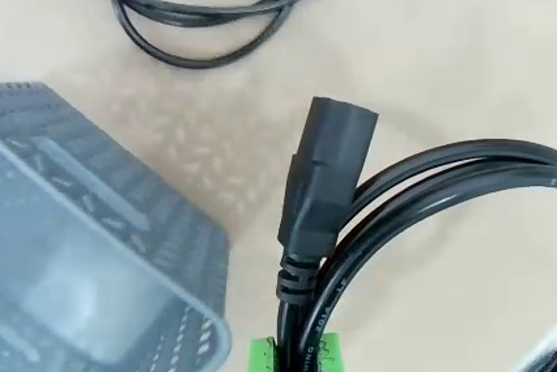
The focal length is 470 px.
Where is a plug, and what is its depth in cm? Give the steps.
Pixel: (327, 164)
Edge pixels: (298, 255), (346, 104)
Span in the image = sqrt((346 - 298)^2 + (255 - 104)^2) = 158 px
True span ≈ 3.8 cm
Depth = focal length * true span / span in the image = 470 * 3.8 / 158 = 11.3 cm
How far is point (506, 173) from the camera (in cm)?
12.2
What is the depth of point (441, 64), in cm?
30.4
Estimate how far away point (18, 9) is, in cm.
27.5
